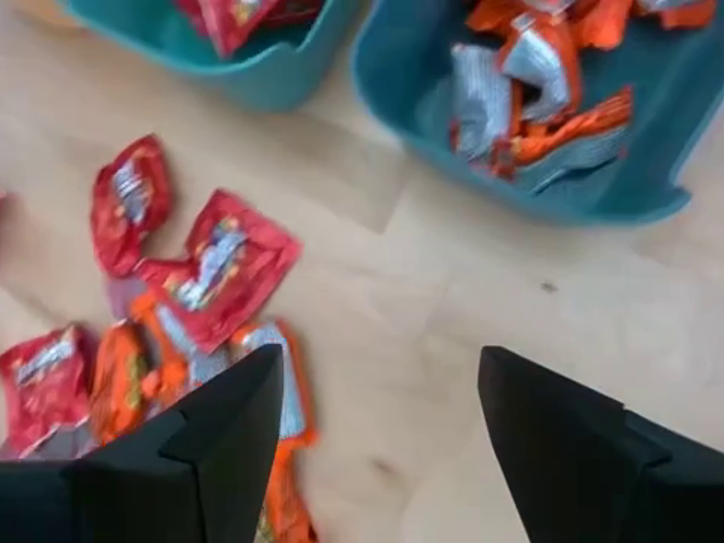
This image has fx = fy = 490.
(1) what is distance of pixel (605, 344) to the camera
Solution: 25.0 centimeters
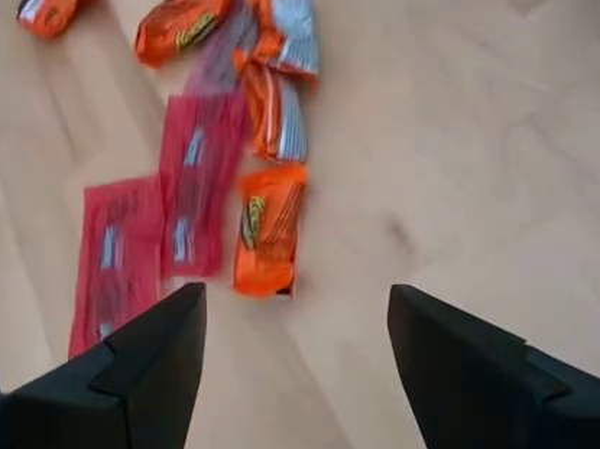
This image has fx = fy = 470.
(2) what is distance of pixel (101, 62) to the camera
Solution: 32.6 centimeters
